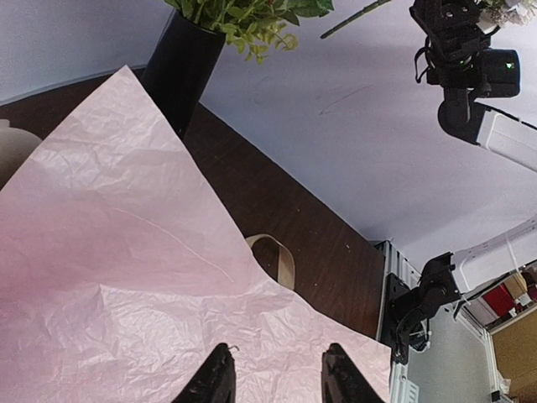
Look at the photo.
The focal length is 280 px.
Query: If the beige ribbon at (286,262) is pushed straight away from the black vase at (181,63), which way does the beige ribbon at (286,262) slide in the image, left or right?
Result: Right.
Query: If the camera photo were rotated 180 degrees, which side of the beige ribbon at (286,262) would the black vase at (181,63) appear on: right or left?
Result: Right.
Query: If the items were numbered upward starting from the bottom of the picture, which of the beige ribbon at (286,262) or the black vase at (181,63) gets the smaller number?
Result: The beige ribbon.
